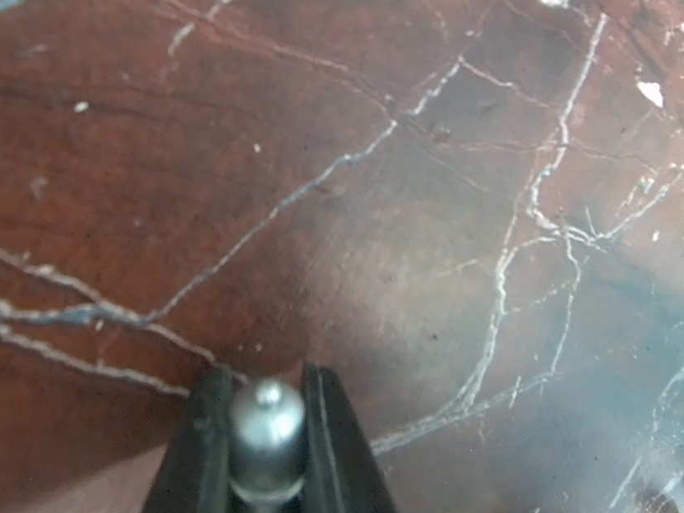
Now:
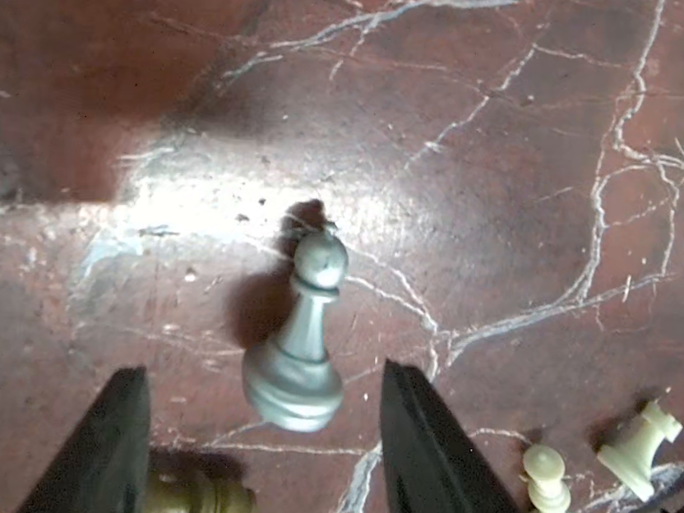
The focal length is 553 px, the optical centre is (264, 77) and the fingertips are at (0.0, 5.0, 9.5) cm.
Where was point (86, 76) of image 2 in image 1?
out of view
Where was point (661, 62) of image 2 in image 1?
[586, 110]
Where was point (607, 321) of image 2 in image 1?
[490, 434]
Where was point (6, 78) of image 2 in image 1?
out of view
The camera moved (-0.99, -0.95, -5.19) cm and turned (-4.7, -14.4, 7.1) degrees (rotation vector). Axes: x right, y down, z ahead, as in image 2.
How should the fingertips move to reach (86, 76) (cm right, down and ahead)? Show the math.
Same point in image 1: out of view, so can't triangulate
Depth by eye ≈ 11.4 cm
Right of the camera = (x - centre x) * depth / focal length = (86 - 264) * 11.4 / 553 = -3.7 cm
Down from the camera = (y - centre y) * depth / focal length = (76 - 77) * 11.4 / 553 = 0.0 cm
From the fingertips = (right, down, depth) - fingertips = (-3.7, 0.0, 11.4) - (0.0, 5.0, 9.5) = (-3.7, -5.0, 1.9) cm
If I closed now, would that point be between the fingertips? no
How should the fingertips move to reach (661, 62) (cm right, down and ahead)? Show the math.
Same point in image 1: (586, 110)
Lens distortion: small
Corrected for the turn = (586, 110) rotated by (4.7, 14.4, -7.1) degrees = (809, 8)
Parallax in x = 809 - 661 = 148 px
Pixels from centre = 809 - 264 = 545 px
Depth = (focal length * move right - pixels from centre * move ahead) / parallax = (553 * (-0.99) - 545 * (-5.19)) / 148 = (-547.47 - (-2828.55)) / 148 = 2281.08 / 148 = 15.4 cm
Right of the camera = (x - centre x) * depth / focal length = (661 - 264) * 15.4 / 553 = 11.1 cm
Down from the camera = (y - centre y) * depth / focal length = (62 - 77) * 15.4 / 553 = -0.4 cm
From the fingertips = (right, down, depth) - fingertips = (11.1, -0.4, 15.4) - (0.0, 5.0, 9.5) = (11.1, -5.4, 5.9) cm
If I closed now, would that point be between the fingertips? no
